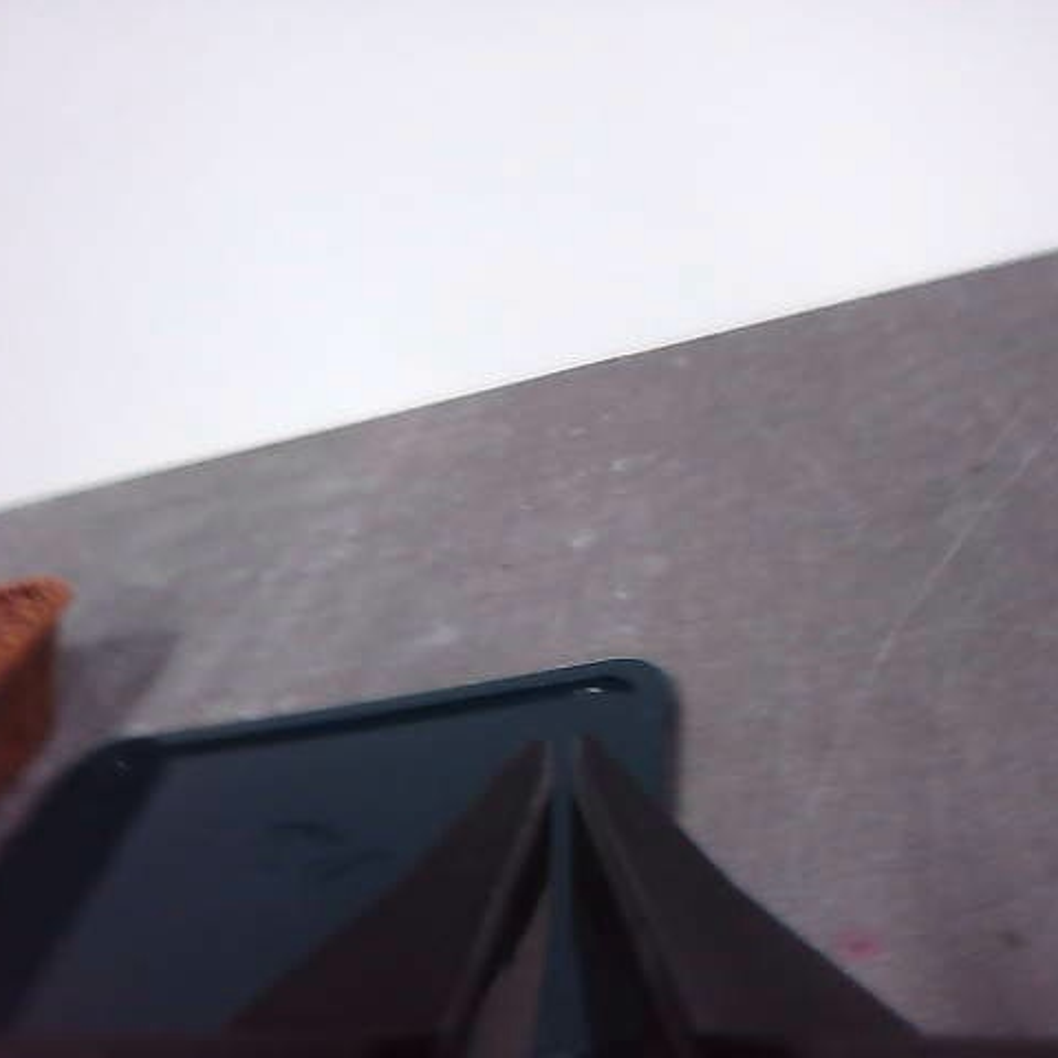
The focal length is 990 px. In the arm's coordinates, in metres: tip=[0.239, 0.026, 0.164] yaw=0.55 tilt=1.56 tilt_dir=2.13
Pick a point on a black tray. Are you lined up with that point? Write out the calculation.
Black tray: at (276, 827)
Where the gripper would land if it went straight down: below the image
Offset right in the image ≈ -0.151 m
Offset up in the image ≈ 0.190 m
Image right, in the arm's axes = (cos(yaw), sin(yaw)) = (cos(0.55), sin(0.55)) = (0.853, 0.523)
Image up, in the arm's axes = (-sin(yaw), cos(yaw)) = (-0.523, 0.853)
Move = offset right · image right + offset up · image up = -0.151 · (0.853, 0.523) + 0.190 · (-0.523, 0.853) = (-0.228, 0.083) m
Goal = tip + move = (0.239, 0.026) + (-0.228, 0.083) = (0.011, 0.109) m
Distance to move = √((-0.228)² + 0.083²) = 0.243 m
Lined up (within 0.02 m)? 0.243 ≥ 0.02, so no
